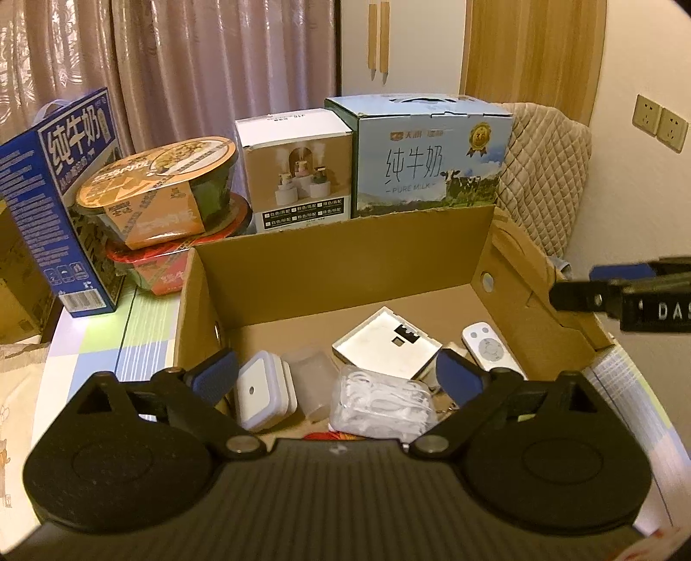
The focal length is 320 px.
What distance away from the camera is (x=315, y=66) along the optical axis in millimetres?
1131

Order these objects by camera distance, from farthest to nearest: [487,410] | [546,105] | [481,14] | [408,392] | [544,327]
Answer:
1. [546,105]
2. [481,14]
3. [544,327]
4. [408,392]
5. [487,410]

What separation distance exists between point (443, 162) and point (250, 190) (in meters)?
0.269

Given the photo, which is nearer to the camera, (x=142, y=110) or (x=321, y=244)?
(x=321, y=244)

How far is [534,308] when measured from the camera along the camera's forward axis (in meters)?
0.293

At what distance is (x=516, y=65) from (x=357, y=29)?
617mm

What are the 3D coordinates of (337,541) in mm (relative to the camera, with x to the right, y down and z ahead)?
(0, 40, 36)

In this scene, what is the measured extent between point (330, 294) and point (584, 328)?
27.2cm

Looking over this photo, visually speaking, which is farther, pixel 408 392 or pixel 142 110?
pixel 142 110

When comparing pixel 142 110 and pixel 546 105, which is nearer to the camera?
pixel 546 105

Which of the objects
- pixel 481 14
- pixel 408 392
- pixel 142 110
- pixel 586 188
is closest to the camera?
pixel 408 392

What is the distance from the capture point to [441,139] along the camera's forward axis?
400mm

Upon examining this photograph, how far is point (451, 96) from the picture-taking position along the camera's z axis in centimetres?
46.1

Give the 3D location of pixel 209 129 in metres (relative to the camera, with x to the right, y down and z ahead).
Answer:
(-0.540, -0.605, 1.181)

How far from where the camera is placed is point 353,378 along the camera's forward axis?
0.854ft

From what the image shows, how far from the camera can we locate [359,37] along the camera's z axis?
2.824 feet

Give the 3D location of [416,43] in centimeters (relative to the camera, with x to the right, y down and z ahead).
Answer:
(18.4, -54.3, 60.3)

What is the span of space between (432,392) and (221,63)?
1.277 m

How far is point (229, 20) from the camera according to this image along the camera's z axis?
0.883 metres

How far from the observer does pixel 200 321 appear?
24.9 cm

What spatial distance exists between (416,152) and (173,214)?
31.3 centimetres

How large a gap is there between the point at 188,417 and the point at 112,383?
30 mm

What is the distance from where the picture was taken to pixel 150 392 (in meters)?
0.078
